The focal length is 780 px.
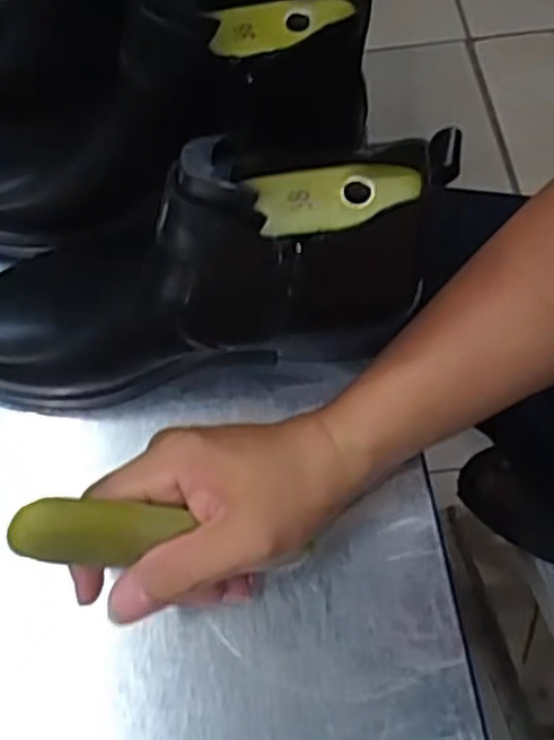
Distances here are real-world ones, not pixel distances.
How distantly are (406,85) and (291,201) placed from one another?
48.98 inches

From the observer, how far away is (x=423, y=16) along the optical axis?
1.434 m

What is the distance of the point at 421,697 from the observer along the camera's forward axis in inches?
16.16

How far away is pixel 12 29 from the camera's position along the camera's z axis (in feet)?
1.354

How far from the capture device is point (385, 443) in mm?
387

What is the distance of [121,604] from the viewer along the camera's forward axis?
346 millimetres

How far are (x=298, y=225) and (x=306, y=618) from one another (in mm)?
208

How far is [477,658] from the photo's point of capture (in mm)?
1137

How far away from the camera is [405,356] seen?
0.390 m

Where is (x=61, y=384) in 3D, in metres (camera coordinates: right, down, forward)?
(-0.118, 0.005, 0.418)

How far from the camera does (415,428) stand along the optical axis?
392 millimetres

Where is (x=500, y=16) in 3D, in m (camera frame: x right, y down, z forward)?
(0.492, -0.795, 1.679)

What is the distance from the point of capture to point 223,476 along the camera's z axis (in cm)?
35.8

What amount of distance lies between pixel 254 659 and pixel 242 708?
0.023m

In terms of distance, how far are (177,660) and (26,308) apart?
0.653ft

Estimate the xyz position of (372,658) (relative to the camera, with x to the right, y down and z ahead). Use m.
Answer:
(0.045, 0.138, 0.415)

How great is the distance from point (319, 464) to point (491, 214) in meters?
0.345
